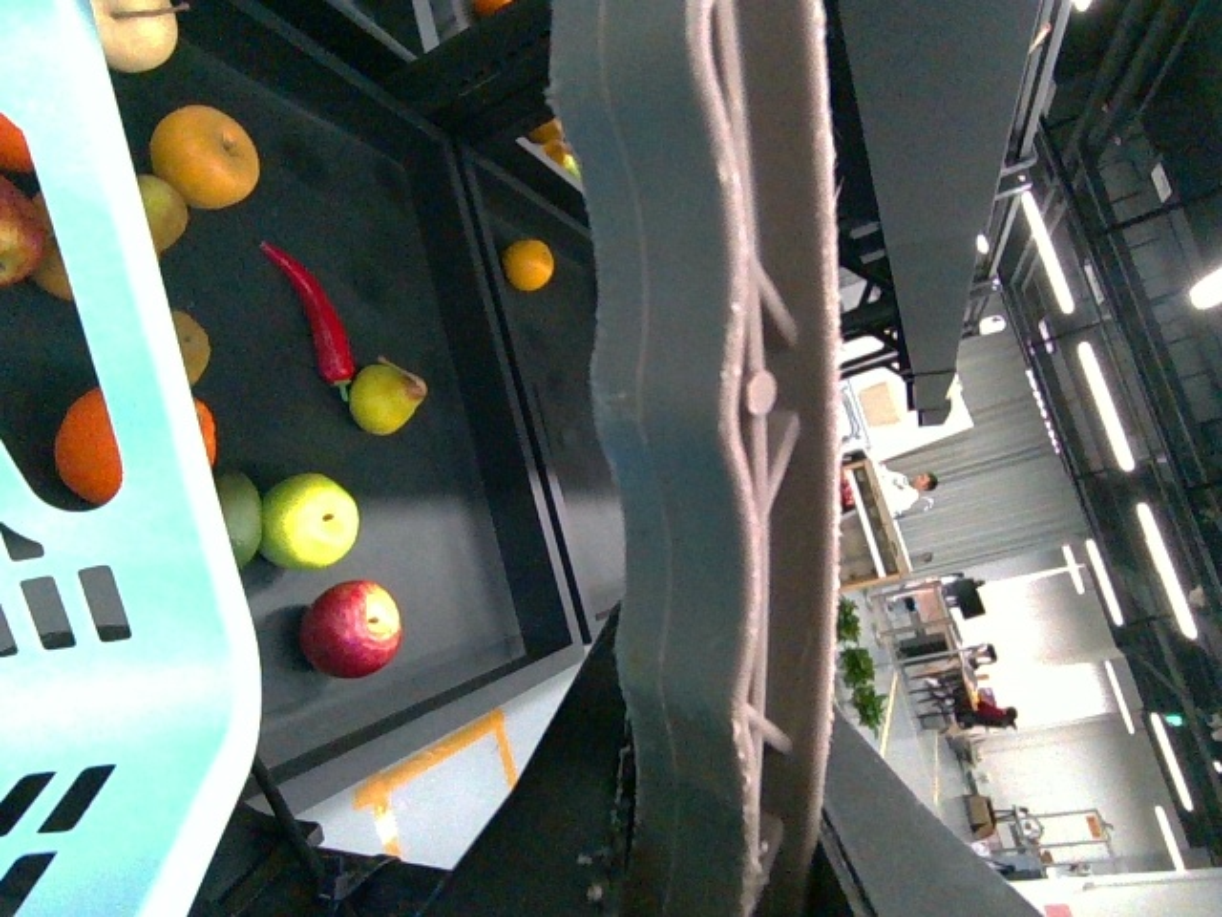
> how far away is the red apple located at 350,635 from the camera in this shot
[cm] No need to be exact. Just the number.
62
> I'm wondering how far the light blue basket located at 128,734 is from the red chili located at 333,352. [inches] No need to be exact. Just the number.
23
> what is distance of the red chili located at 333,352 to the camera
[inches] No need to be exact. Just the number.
29
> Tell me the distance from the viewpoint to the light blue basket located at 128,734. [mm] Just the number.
218
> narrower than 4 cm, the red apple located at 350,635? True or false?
false
